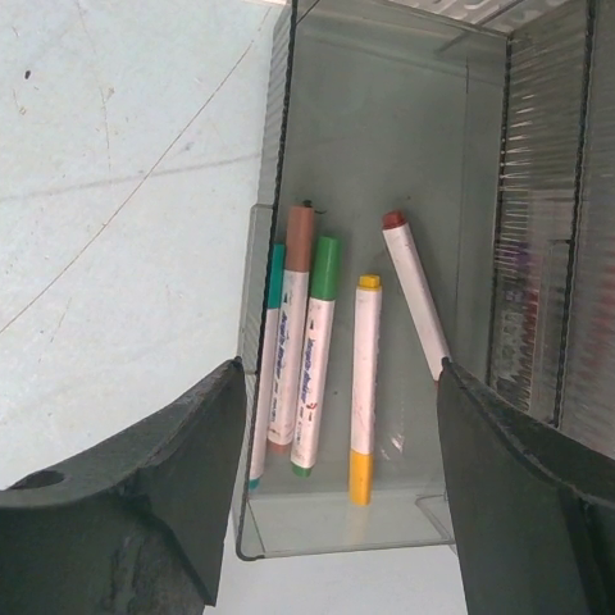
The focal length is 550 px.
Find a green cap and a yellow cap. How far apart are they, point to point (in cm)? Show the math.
Green cap: pixel (328, 253), depth: about 26.5 cm
Yellow cap: pixel (359, 460), depth: about 29.5 cm
Gap in the image plane: about 10.9 cm
Depth gap = 29.5 - 26.5 = 3.0 cm
Total distance = sqrt(gap in the image plane^2 + depth gap^2) = sqrt(10.9^2 + 3.0^2) = 11.3 cm
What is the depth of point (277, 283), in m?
0.266
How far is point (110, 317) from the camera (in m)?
0.257
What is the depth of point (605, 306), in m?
0.177
